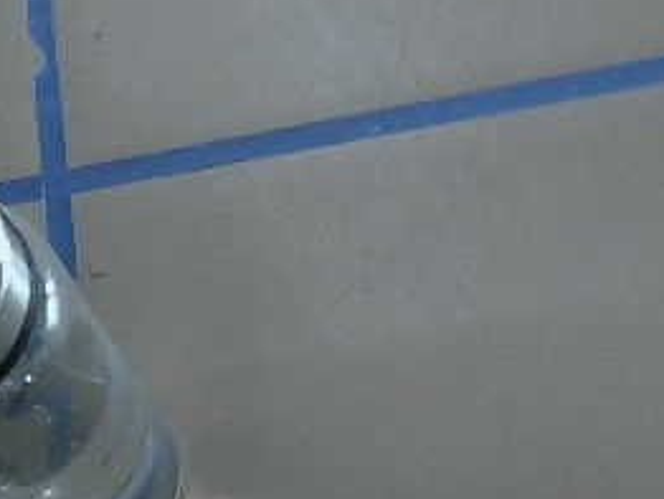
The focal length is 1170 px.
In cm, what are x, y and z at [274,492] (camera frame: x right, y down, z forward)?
(-1.8, 7.7, 36.9)

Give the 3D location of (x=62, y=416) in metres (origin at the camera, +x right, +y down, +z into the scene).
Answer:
(-0.061, 0.038, 0.260)

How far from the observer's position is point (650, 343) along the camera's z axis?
0.385 meters

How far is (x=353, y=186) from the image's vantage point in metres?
0.411

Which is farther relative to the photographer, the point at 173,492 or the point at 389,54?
the point at 389,54

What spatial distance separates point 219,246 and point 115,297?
0.130ft

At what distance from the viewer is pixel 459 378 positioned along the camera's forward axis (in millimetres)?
382

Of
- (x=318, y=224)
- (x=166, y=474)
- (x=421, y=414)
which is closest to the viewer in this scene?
(x=166, y=474)

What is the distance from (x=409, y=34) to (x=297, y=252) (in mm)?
92

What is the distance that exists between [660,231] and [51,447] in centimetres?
22.5

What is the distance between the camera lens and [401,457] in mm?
372

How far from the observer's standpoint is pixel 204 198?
411 millimetres

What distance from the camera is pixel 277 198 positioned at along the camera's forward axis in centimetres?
41.0

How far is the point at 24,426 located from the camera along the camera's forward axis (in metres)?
0.247

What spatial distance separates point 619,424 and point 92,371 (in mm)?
181

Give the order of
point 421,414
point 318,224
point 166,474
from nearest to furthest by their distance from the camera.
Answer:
point 166,474 < point 421,414 < point 318,224

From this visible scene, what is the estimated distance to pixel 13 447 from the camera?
0.249 metres

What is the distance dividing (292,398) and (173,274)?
0.061 meters

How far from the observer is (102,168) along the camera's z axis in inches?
16.46

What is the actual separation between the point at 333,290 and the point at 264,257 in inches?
1.04

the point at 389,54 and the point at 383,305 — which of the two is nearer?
the point at 383,305

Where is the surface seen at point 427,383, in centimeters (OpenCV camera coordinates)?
(3.1, 4.3, 38.2)
